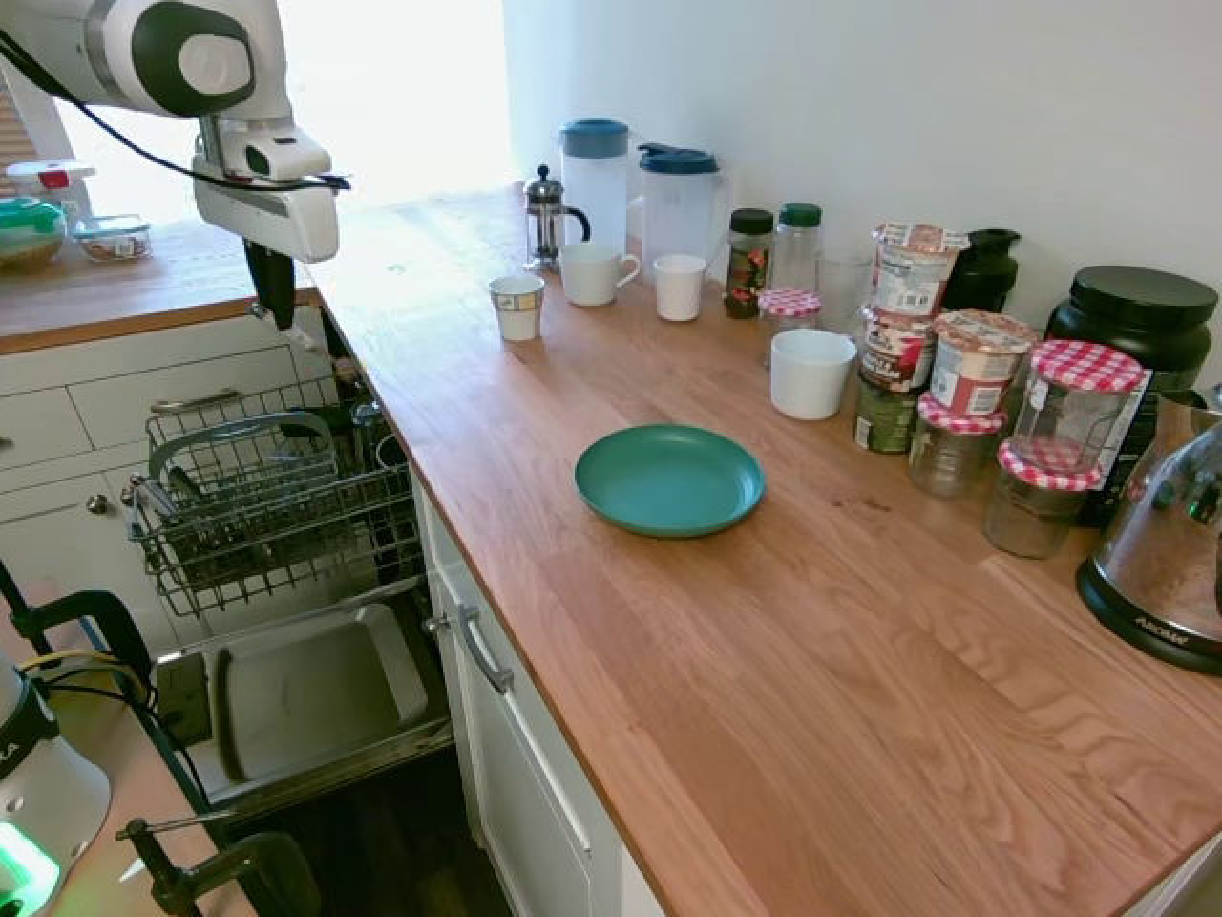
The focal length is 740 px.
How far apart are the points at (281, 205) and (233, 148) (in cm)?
6.1
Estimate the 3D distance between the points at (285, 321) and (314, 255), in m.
0.131
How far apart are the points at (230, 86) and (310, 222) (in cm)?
12.6
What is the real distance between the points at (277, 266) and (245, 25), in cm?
22.4
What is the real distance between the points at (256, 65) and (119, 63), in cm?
12.0
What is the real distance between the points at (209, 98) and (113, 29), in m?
0.074
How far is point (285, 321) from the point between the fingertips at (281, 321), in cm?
1.2
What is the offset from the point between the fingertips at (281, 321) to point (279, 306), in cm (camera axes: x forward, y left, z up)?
-2.6, -0.9, 1.2
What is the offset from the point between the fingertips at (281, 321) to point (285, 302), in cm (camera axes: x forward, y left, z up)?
-2.2, -1.4, 1.7
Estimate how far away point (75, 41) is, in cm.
59.1
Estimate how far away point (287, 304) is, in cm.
82.0
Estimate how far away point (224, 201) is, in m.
0.776
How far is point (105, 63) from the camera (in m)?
0.589
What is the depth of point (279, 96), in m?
0.706
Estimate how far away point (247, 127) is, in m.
0.693
